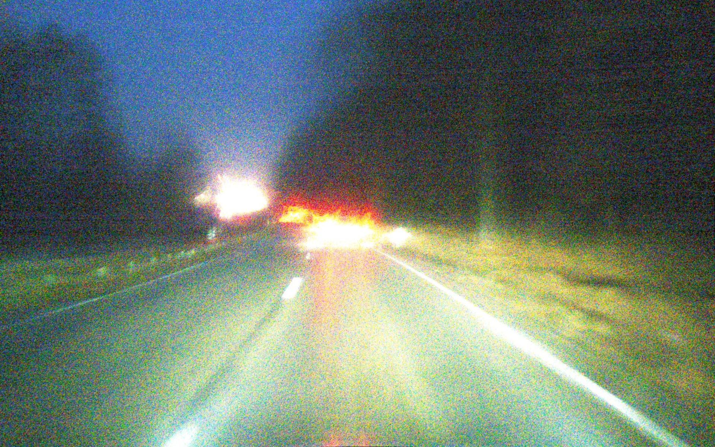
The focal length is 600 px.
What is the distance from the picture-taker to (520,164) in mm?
24149

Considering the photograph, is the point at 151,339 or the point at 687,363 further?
the point at 151,339

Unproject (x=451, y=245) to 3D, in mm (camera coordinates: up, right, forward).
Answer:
(-1048, 3853, 26130)

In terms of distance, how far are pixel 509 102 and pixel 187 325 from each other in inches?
698

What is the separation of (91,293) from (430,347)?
8839mm

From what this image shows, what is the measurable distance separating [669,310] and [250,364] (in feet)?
20.0

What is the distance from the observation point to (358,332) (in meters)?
8.57

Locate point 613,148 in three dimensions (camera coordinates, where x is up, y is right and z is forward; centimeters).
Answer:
(203, 749, 1803)

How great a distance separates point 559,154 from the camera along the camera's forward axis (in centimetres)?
1848

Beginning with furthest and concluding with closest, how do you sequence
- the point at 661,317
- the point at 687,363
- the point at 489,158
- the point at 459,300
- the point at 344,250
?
1. the point at 344,250
2. the point at 489,158
3. the point at 459,300
4. the point at 661,317
5. the point at 687,363

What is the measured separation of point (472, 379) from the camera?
20.0ft

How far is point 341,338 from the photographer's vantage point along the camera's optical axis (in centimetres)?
815

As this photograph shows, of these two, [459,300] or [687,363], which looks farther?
[459,300]

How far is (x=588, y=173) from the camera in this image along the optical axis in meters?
17.0

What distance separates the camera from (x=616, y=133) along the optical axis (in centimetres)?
1646

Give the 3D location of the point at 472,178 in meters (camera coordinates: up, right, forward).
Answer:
(1.83, 5.12, 28.29)

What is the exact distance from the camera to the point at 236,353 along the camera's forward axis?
23.8 feet

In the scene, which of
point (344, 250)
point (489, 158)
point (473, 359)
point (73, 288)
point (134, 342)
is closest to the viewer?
point (473, 359)

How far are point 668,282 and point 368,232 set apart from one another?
53.9ft

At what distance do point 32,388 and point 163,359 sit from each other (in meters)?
1.43

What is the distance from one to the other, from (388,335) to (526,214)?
67.0ft

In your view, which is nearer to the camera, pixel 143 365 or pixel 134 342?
pixel 143 365

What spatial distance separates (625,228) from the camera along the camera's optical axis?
15382 mm
